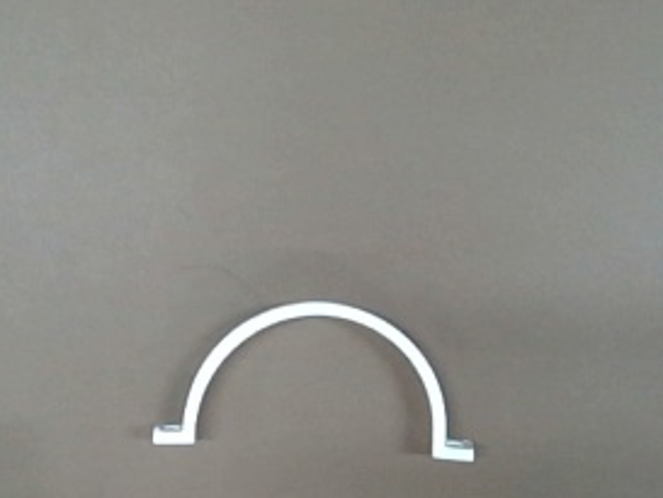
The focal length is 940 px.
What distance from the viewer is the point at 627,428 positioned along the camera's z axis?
607mm

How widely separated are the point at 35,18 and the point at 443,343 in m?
0.32

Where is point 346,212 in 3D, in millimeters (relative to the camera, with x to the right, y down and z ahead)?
(8, -21, 592)

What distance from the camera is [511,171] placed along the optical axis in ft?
1.97

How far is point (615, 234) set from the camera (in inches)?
23.84

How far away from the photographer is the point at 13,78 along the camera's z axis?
1.889ft

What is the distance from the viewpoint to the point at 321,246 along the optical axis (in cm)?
59.1

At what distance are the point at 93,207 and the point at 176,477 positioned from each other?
17.7cm

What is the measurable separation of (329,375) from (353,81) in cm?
18.1

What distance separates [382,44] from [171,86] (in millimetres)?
130

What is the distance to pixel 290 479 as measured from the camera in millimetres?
591

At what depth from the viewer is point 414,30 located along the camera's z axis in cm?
59.5

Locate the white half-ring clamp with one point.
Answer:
(319, 309)

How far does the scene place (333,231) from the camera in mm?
592

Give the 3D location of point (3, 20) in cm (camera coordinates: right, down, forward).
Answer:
(-19.7, -13.6, 57.5)
